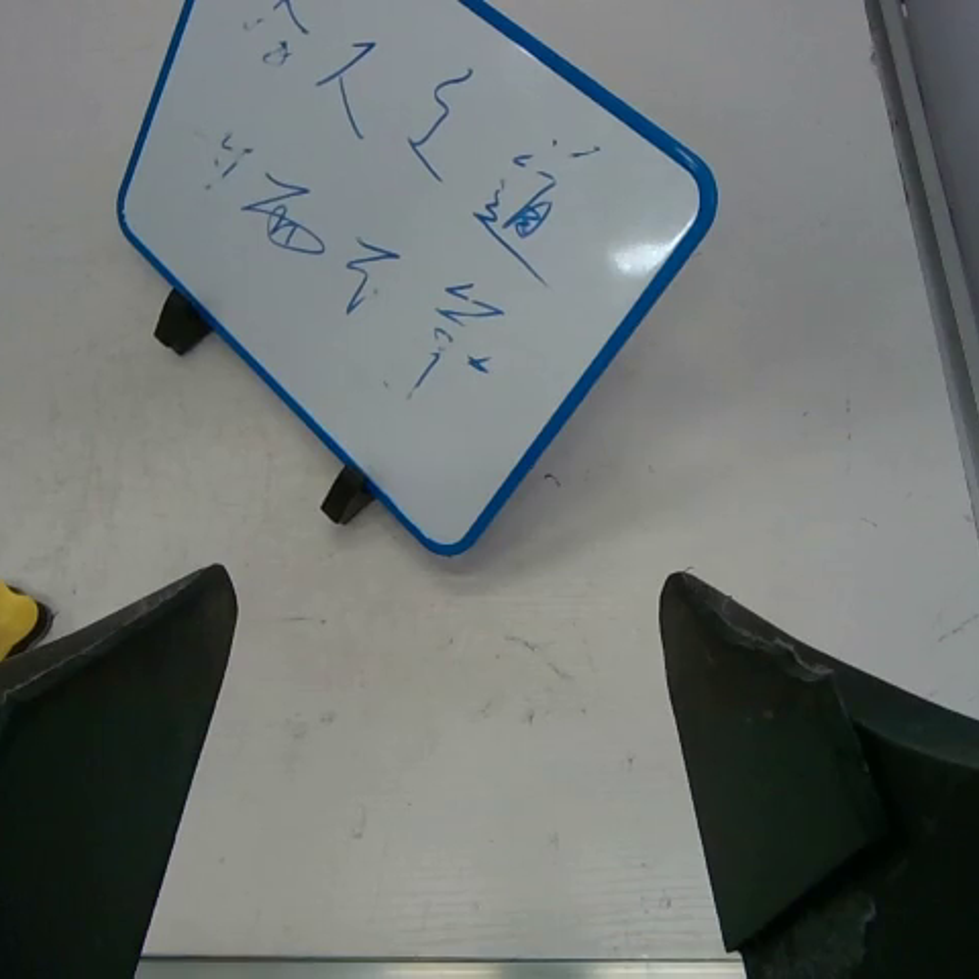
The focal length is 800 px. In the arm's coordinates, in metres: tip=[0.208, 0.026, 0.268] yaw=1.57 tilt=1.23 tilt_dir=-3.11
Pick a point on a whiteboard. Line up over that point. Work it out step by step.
Whiteboard: pixel (417, 223)
Going straight down, the gripper lands at: (510, 710)
Error right in the picture ≈ -0.037 m
Error up in the picture ≈ 0.207 m
Picture right, in the arm's axes = (cos(yaw), sin(yaw)) = (cos(1.57), sin(1.57)) = (0.001, 1.000)
Picture up, in the arm's axes = (-sin(yaw), cos(yaw)) = (-1.000, 0.001)
Move = error right × picture right + error up × picture up = -0.037 × (0.001, 1.000) + 0.207 × (-1.000, 0.001) = (-0.207, -0.037) m
Goal = tip + move = (0.208, 0.026) + (-0.207, -0.037) = (0.001, -0.011) m
Length of the move = √((-0.207)² + (-0.037)²) = 0.210 m
Lined up to begin with (within 0.02 m)? 0.210 ≥ 0.02, so no
